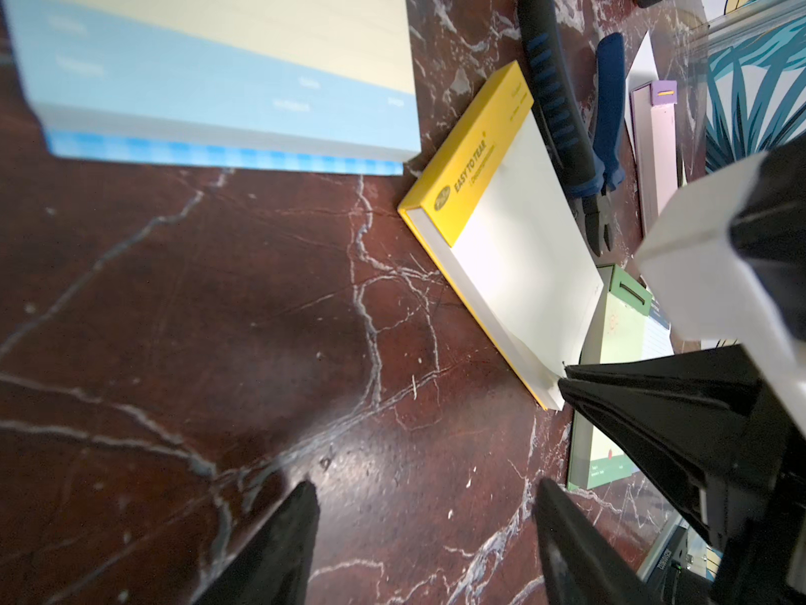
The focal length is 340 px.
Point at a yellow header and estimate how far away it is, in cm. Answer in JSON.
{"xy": [450, 185], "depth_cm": 13.0}
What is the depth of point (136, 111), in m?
0.066
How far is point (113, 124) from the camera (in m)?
0.067
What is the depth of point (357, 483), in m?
0.119
